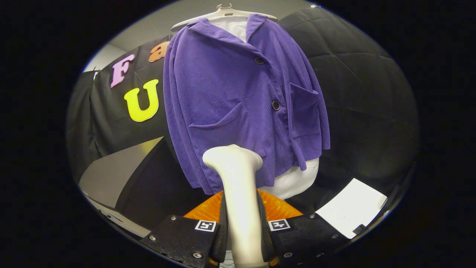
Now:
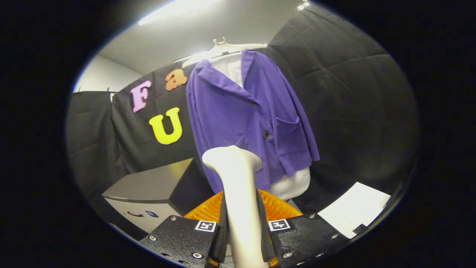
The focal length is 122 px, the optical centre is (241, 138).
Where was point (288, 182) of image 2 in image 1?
[294, 176]
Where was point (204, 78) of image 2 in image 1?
[195, 30]
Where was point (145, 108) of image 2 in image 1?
[123, 82]
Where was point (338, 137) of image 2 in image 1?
[339, 127]
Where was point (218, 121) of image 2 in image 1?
[203, 79]
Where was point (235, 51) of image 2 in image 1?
[242, 15]
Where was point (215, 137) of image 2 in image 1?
[196, 103]
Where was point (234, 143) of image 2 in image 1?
[225, 113]
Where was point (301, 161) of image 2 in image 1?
[312, 148]
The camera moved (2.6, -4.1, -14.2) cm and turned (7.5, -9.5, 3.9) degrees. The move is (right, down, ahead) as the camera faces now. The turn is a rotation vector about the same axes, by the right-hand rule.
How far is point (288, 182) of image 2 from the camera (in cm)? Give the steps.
In image 1: (294, 176)
Lens distortion: too large to triangulate
Depth by eye ≈ 39.2 cm
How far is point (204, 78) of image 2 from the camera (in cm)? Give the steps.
In image 1: (195, 30)
Lens distortion: too large to triangulate
Depth by eye ≈ 35.0 cm
